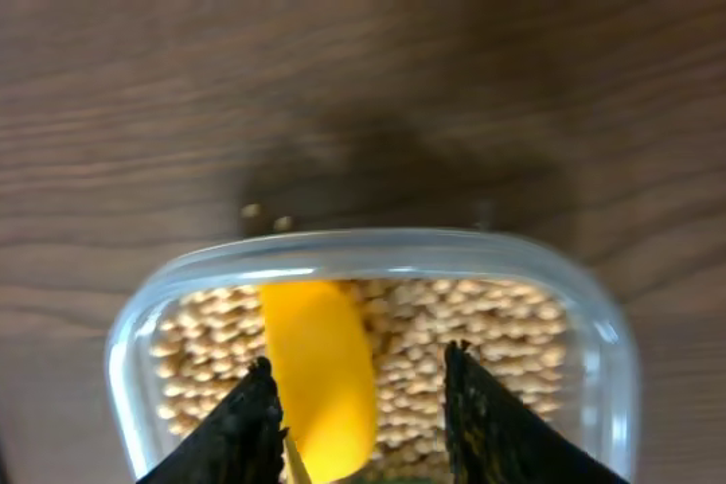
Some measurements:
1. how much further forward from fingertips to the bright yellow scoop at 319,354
Approx. 2.8 cm
